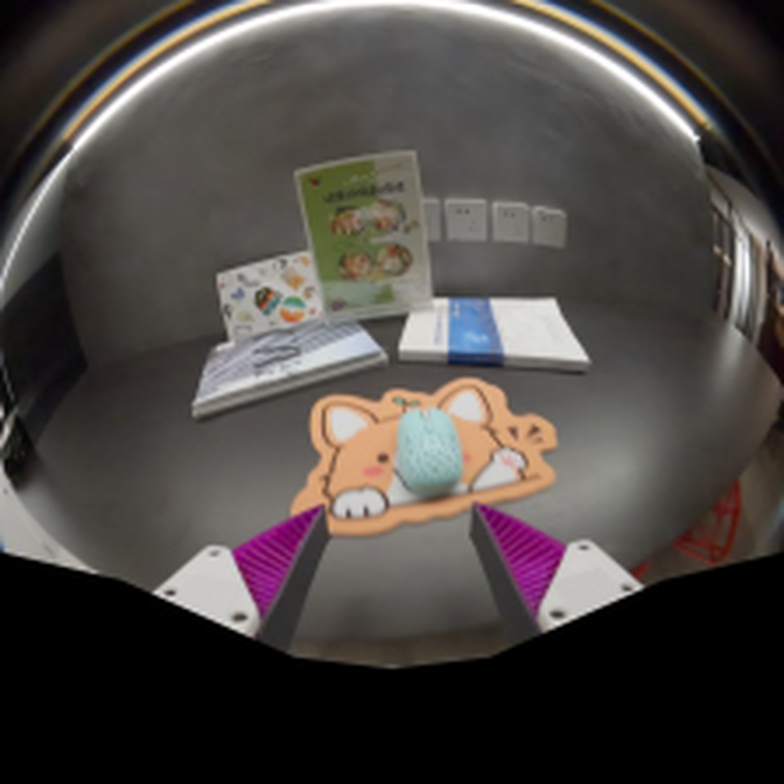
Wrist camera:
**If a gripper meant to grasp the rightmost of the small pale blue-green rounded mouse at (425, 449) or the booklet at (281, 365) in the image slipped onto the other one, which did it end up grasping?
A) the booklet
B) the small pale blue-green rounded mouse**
A) the booklet

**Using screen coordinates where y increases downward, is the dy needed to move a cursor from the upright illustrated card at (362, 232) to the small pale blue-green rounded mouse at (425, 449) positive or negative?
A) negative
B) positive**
B) positive

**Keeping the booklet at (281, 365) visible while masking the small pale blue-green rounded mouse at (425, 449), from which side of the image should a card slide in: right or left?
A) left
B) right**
B) right

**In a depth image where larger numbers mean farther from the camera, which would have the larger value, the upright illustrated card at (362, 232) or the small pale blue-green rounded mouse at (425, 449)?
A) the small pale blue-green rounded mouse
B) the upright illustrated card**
B) the upright illustrated card

